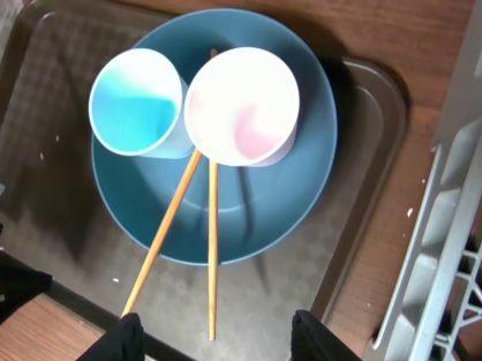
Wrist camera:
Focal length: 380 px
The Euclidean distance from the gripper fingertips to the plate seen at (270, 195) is 228 mm.
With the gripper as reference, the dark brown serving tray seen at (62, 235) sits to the left.
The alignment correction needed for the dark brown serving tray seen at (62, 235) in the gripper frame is 154 mm left and 118 mm down.
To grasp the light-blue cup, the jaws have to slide left.
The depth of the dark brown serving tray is 388 mm.
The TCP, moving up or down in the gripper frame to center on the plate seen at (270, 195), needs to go 51 mm down.
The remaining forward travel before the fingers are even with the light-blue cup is 234 mm.
